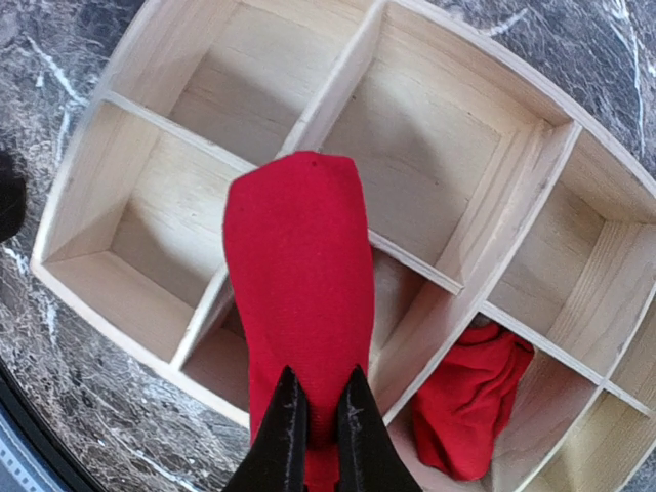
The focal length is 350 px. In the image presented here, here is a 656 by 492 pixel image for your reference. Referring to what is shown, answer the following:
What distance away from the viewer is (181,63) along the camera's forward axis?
137 mm

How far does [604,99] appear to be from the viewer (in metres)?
0.139

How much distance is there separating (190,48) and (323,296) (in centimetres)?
13.2

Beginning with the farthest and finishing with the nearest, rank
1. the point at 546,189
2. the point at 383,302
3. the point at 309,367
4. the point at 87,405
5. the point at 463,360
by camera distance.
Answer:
the point at 87,405
the point at 383,302
the point at 463,360
the point at 546,189
the point at 309,367

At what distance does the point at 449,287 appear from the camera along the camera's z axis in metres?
0.116

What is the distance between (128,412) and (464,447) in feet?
0.609

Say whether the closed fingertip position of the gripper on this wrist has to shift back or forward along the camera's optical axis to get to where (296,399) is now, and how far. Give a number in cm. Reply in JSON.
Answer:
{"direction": "back", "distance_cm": 1.8}

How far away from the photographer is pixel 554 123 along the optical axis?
10.5cm

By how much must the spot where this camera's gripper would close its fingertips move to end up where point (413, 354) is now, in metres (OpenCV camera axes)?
(0.034, 0.009, 0.040)

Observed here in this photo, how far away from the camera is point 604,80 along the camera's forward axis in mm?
137

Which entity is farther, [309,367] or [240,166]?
[240,166]

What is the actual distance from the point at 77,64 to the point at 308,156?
18.2 centimetres

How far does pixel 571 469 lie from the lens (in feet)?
0.530

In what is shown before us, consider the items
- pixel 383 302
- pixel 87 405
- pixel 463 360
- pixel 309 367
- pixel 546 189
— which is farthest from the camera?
pixel 87 405

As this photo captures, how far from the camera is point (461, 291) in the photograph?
0.114 m

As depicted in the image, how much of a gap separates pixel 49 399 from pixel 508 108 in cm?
31.8

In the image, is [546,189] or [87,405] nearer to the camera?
[546,189]

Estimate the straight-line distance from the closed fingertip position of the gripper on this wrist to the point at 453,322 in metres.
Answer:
0.051

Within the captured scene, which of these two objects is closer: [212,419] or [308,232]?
[308,232]

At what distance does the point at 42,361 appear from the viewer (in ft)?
0.586

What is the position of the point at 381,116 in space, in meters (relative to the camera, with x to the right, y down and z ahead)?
(0.029, -0.059, 0.150)

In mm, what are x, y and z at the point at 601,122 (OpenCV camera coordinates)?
(155, -68, 140)

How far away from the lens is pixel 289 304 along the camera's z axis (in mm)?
75

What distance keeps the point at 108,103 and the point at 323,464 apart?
0.445 ft

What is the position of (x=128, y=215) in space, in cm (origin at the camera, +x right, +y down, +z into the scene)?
(-9.7, -1.6, 16.3)

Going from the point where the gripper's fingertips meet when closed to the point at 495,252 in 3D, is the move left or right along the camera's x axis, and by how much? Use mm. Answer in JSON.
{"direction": "right", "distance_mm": 57}

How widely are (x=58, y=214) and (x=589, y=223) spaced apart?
248mm
